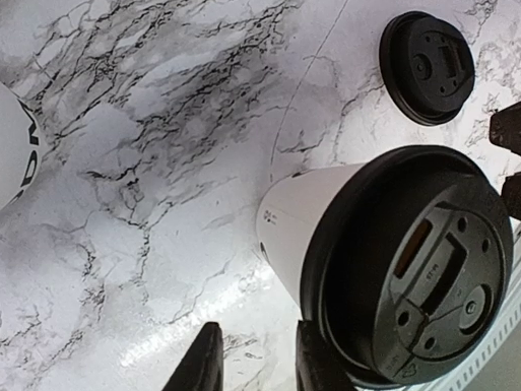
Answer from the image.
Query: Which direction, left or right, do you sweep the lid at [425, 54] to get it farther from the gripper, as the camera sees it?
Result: Right
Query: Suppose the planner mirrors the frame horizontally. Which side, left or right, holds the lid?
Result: Left
